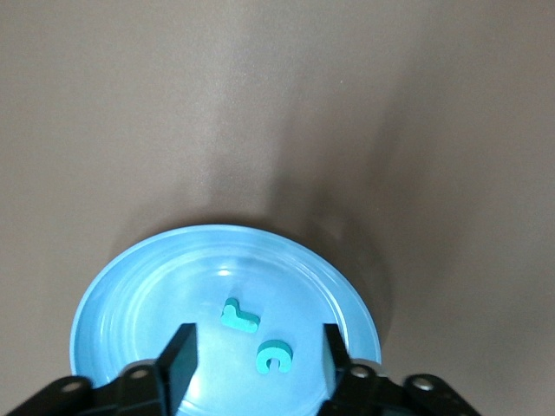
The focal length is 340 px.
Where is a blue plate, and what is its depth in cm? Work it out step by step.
Pixel: (258, 295)
Endpoints: (75, 317), (373, 323)
Apparent span = sqrt((373 - 75)^2 + (323 - 317)^2) = 298 px
Actual span ≈ 18.0 cm
Distance from the camera = focal length * actual span / apparent span = 340 * 18.0 / 298 = 20.5 cm
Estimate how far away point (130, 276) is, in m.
0.205
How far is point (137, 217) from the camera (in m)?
0.210
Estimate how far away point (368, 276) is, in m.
0.218
